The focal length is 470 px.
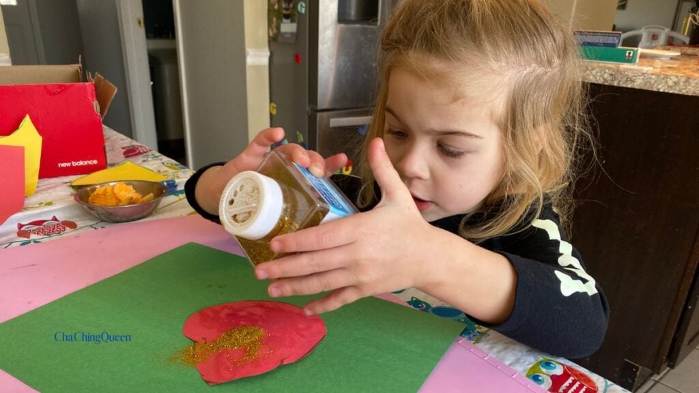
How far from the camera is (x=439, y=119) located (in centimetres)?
54

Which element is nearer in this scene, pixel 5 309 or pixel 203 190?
pixel 5 309

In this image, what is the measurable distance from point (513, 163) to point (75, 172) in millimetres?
829

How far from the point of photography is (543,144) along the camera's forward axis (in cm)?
64

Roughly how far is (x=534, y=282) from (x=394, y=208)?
201 millimetres

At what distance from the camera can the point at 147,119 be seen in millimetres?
2592

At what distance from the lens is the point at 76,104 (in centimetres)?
90

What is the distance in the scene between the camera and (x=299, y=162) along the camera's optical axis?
1.48 feet

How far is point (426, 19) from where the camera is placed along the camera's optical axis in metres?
0.60

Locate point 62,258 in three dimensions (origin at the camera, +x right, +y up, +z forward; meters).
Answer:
(-0.38, -0.08, 0.62)

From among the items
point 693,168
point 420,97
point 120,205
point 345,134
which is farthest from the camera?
point 345,134

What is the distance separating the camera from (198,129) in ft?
8.71

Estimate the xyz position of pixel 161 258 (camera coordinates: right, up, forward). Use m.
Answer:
(-0.25, -0.08, 0.62)

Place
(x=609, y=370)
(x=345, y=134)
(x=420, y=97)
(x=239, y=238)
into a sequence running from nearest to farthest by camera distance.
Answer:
1. (x=239, y=238)
2. (x=420, y=97)
3. (x=609, y=370)
4. (x=345, y=134)

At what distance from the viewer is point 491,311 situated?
491mm

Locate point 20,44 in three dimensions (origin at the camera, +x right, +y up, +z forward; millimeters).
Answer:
(-2248, 1041, 3217)

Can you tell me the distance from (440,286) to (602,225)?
98 cm

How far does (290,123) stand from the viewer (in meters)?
2.18

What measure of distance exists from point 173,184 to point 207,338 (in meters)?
0.52

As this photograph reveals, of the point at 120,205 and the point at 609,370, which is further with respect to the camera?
the point at 609,370

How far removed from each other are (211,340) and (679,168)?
1111 millimetres

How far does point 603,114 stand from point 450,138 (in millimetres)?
853

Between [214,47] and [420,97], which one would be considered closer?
[420,97]
